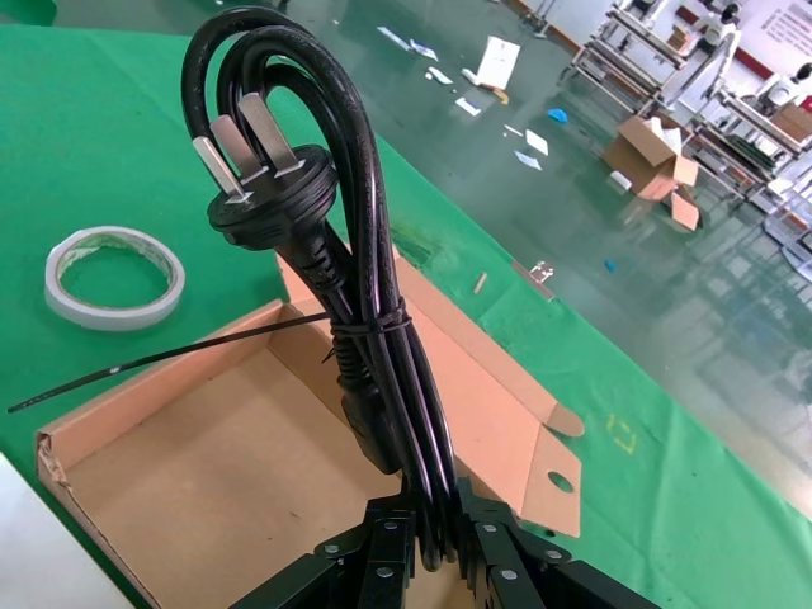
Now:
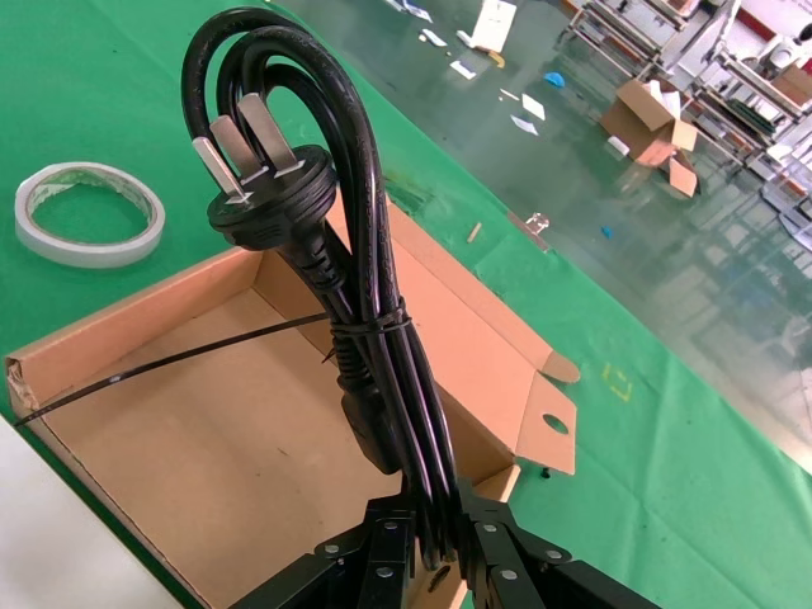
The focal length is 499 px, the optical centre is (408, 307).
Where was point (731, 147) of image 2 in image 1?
[732, 181]
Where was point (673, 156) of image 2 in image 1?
[674, 190]
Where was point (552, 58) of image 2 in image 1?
[555, 94]
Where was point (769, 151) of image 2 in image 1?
[770, 185]
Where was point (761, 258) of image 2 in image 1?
[765, 291]
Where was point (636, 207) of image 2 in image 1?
[638, 239]
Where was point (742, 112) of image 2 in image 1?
[743, 147]
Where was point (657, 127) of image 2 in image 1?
[659, 163]
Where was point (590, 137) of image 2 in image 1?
[593, 171]
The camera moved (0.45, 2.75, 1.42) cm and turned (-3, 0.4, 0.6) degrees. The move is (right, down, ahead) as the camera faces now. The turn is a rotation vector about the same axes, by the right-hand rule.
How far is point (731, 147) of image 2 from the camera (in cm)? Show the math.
Same point in image 1: (732, 181)
Lens distortion: small
Without the rotation = (732, 181) rotated by (3, -0.4, -0.6) degrees = (730, 150)
Shift in y = 150 − 147 = 3 px, too small to triangulate
Depth by eye ≈ 582.7 cm
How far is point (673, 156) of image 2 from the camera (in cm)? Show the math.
Same point in image 1: (674, 190)
Lens distortion: small
Without the rotation = (674, 190) rotated by (3, -0.4, -0.6) degrees = (672, 160)
Shift in y = 160 − 156 = 4 px, too small to triangulate
Depth by eye ≈ 425.8 cm
